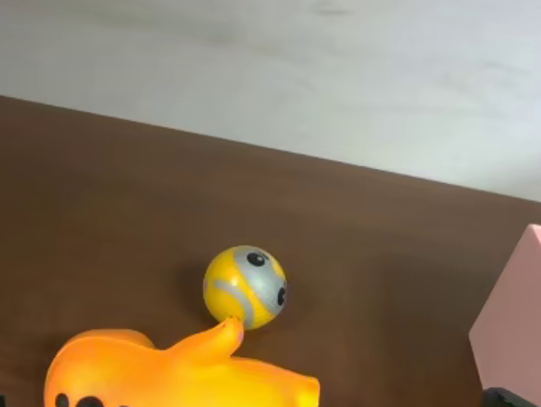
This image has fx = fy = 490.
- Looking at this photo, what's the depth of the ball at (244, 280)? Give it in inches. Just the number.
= 12.1
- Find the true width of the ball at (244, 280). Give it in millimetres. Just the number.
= 54
